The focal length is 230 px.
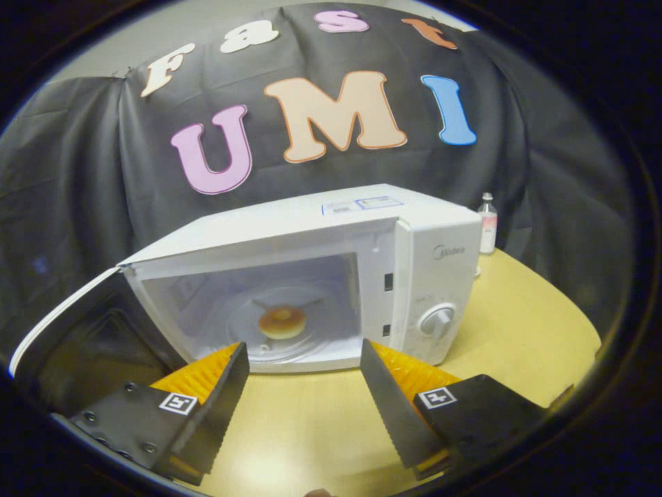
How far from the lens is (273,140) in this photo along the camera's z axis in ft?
1.791

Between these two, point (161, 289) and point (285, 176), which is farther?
point (285, 176)

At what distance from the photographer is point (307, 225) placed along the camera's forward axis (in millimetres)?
206

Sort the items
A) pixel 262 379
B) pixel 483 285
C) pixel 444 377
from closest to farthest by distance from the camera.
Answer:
pixel 444 377
pixel 262 379
pixel 483 285

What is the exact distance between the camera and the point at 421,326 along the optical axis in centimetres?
20.4

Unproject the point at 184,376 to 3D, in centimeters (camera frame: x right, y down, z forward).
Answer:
(-7.1, 7.4, 7.5)

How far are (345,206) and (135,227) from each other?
868 millimetres

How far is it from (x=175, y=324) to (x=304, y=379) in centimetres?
21.7

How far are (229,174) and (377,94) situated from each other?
0.530 m

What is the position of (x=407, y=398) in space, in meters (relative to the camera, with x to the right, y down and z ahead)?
(0.036, 0.072, 0.070)

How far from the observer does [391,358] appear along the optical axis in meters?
0.111

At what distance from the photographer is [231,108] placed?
1.616ft

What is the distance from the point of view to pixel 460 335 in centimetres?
30.7

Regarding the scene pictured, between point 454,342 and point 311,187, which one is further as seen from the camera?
point 311,187

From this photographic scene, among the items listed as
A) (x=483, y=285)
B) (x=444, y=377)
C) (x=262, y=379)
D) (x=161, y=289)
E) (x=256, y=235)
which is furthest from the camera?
(x=483, y=285)

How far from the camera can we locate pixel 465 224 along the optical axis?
0.167 m

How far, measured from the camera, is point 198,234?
10.50 inches

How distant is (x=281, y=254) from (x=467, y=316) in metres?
0.369

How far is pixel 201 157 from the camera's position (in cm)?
55.0

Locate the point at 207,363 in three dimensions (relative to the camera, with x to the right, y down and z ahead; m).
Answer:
(-0.067, 0.074, 0.094)

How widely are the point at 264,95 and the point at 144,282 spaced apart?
63.8 centimetres

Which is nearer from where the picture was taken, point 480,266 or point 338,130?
point 480,266

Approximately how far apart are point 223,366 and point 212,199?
2.134 feet
